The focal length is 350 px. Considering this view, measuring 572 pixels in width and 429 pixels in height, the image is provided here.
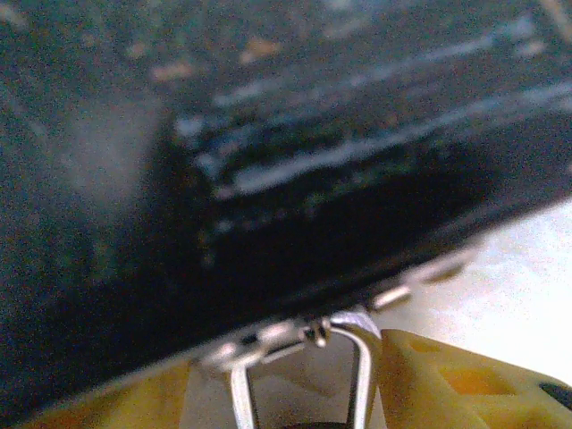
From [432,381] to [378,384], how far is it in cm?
2.7

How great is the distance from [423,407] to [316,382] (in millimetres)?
39

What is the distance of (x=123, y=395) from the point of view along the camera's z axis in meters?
0.062

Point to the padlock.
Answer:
(361, 367)

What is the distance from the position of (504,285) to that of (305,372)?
0.219 ft

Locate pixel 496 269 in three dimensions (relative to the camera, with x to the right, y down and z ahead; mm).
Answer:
(67, 16, 108)

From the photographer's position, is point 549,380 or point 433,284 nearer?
point 549,380

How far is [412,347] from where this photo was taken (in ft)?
0.259

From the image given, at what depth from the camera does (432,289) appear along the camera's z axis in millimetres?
105

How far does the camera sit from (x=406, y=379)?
7.2 centimetres

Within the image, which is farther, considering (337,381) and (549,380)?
(337,381)

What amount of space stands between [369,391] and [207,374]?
44mm

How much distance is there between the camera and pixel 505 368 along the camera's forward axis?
0.227ft

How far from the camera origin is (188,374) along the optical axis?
9.2 centimetres

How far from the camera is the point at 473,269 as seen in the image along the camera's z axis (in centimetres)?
10.8

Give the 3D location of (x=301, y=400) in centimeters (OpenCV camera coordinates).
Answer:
(0.6, 5.0, 9.6)

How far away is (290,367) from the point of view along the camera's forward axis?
0.098 meters
